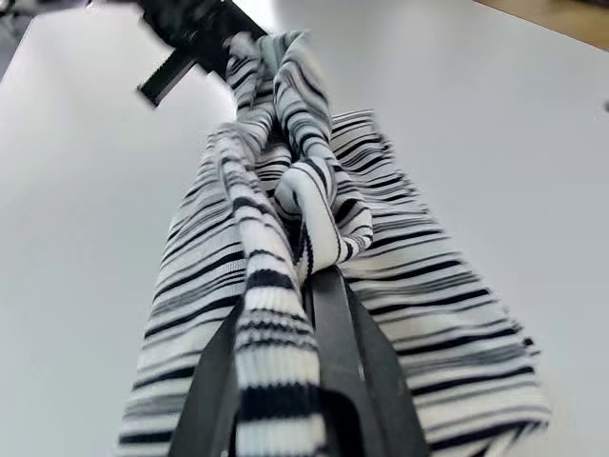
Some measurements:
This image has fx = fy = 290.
Q1. Distance of the white bench located at column 85, row 190 from the lens?
A1. 23.7 cm

Q2. Determine whether the spot at column 71, row 337 is positioned farther from the camera than the spot at column 272, row 407.
A2. yes

Q3. Is it the case that the spot at column 44, row 258 is closer to the camera than the spot at column 54, row 393?
A3. no

Q4. Tell me how far into the scene the spot at column 552, row 33 sits, measured from the camera.
A4. 38.9 cm

Q5. I'm checking: the spot at column 338, row 300 further than 10 cm from the camera?
A5. no

Q6. Range to the spot at column 386, row 104?
A6. 29.4 cm

